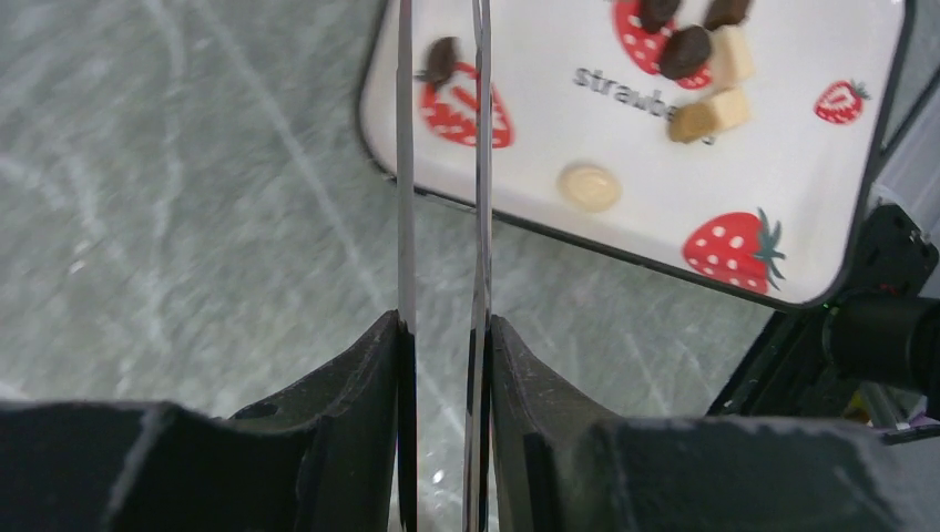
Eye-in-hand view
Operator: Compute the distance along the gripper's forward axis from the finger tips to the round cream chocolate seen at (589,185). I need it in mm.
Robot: about 141 mm
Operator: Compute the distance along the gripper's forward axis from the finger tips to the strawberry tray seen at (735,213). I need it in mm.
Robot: about 158 mm
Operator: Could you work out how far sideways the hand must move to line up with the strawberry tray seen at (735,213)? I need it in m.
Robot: right by 0.188 m
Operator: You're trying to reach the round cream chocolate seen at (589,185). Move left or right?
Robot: right
